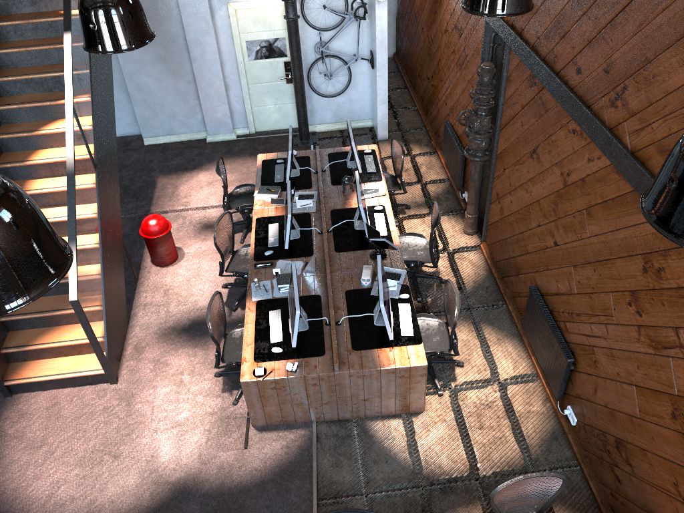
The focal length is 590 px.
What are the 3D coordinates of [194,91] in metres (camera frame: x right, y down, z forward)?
(-2.51, -2.79, 10.04)

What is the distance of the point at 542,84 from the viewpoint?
5.46 metres

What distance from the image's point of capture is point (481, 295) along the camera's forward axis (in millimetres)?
7180

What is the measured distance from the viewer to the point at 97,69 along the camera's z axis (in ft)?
23.0

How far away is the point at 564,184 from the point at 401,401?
100 inches

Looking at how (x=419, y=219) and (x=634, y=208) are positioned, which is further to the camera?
(x=419, y=219)

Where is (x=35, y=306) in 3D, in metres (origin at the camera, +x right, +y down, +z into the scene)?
(-3.36, 0.55, 6.49)

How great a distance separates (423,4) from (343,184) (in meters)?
4.14

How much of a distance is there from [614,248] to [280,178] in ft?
15.3

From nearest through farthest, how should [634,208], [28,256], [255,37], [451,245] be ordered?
[28,256], [634,208], [451,245], [255,37]

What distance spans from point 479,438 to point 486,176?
365 centimetres

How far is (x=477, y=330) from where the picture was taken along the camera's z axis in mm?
6761

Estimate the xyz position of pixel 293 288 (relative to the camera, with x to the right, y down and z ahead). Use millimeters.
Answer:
(-458, 300, 5606)

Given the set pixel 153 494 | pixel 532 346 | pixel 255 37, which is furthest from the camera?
pixel 255 37

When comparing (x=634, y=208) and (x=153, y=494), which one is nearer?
(x=634, y=208)

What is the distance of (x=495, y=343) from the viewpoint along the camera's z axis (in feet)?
21.7

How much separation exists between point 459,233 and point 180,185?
4.46 metres

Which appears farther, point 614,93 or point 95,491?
point 95,491

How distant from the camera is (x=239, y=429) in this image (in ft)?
19.3

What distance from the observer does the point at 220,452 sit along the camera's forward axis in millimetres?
5729

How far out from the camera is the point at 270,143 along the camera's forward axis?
33.7 ft

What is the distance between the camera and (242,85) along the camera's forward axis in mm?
10034

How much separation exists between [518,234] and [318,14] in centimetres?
505
